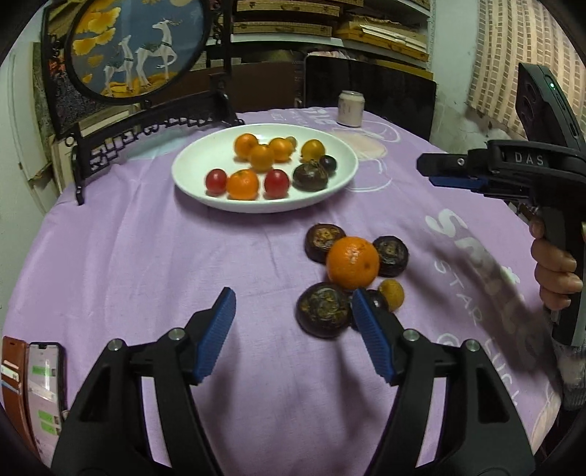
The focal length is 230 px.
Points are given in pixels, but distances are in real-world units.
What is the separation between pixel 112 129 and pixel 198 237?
33.9 cm

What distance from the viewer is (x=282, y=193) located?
249 mm

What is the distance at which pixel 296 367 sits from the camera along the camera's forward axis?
0.437 feet

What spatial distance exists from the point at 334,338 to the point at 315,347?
0.02m

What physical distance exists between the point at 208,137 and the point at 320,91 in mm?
926

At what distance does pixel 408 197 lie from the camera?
0.29m

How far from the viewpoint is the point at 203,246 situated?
0.684 feet

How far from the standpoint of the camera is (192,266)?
190mm

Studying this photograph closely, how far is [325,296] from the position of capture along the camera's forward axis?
0.15 m

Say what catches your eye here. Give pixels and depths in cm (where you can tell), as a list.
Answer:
- black stand (135, 47)
- small yellow fruit (392, 294): 15.8 cm
- white plate (190, 183)
- drink can (350, 108): 48.0 cm
- wallet (14, 386)

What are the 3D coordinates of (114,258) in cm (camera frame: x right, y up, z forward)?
(-19.4, -2.9, 18.7)

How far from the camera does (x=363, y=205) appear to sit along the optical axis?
0.27 meters

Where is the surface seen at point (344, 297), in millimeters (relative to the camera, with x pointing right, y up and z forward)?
(38, -48, 158)

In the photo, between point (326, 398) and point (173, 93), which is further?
point (173, 93)

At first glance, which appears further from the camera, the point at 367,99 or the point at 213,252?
the point at 367,99

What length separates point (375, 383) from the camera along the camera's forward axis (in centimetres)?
12.2

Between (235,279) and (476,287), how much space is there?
0.25 meters
